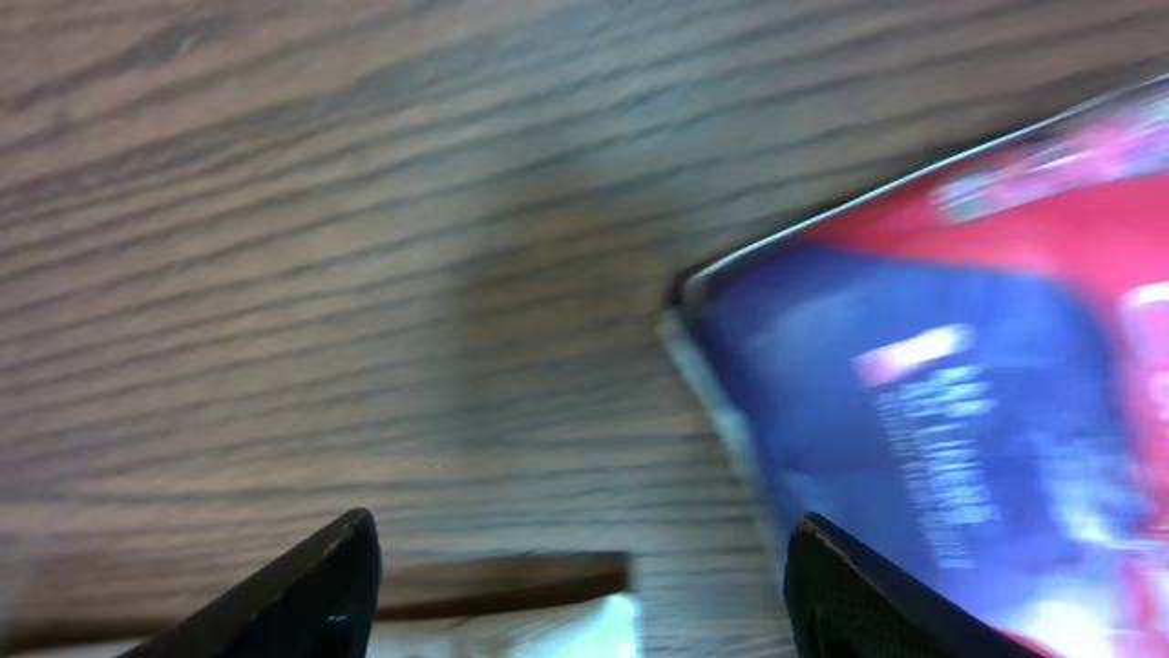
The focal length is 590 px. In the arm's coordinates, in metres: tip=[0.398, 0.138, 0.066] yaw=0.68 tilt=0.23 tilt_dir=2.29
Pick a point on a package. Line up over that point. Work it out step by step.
Package: at (919, 346)
Spot straight below the gripper: (582, 400)
Error right in the picture ≈ 0.061 m
Error up in the picture ≈ 0.029 m
Picture right, in the arm's axes = (cos(yaw), sin(yaw)) = (cos(0.68), sin(0.68)) = (0.778, 0.629)
Picture up, in the arm's axes = (-sin(yaw), cos(yaw)) = (-0.629, 0.778)
Move = error right · picture right + error up · picture up = 0.061 · (0.778, 0.629) + 0.029 · (-0.629, 0.778) = (0.029, 0.061) m
New position = tip + move = (0.398, 0.138) + (0.029, 0.061) = (0.427, 0.199) m
Distance to move = √(0.029² + 0.061²) = 0.068 m
Lined up already (within 0.02 m)? 0.068 ≥ 0.02, so no
